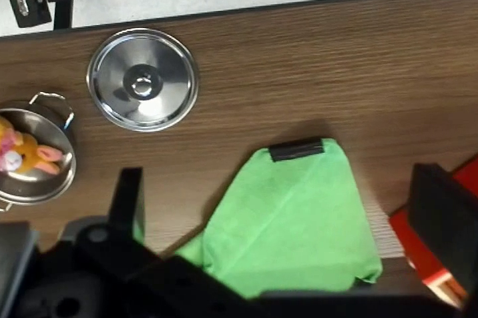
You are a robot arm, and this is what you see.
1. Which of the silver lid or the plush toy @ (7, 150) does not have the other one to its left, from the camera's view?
the plush toy
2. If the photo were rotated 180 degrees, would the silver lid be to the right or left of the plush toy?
left
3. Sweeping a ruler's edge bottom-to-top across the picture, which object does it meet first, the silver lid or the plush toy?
the plush toy
